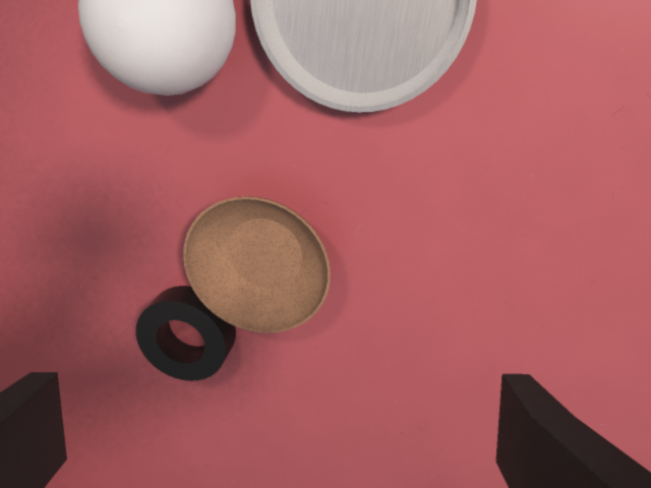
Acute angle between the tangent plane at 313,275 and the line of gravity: 52°
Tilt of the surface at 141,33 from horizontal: 12°
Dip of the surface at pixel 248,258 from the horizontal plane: 0°
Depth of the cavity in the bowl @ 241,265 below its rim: 2 centimeters
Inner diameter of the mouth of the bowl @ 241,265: 8 centimeters
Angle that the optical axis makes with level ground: 63°
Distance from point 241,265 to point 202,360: 7 centimeters
